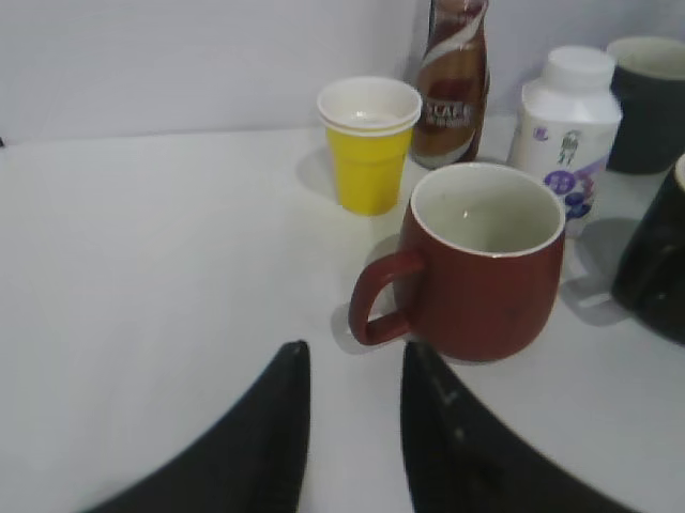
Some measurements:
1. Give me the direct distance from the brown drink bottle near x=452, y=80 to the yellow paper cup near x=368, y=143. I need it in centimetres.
~9.5 cm.
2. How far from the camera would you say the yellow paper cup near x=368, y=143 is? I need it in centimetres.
~34.5 cm.
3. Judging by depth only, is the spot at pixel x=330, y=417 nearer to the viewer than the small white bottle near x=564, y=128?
Yes.
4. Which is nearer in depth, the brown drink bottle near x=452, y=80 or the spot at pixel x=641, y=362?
The spot at pixel x=641, y=362.
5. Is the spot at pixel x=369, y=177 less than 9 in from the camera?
No.
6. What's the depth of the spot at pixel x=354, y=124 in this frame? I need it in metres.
~0.336 m.
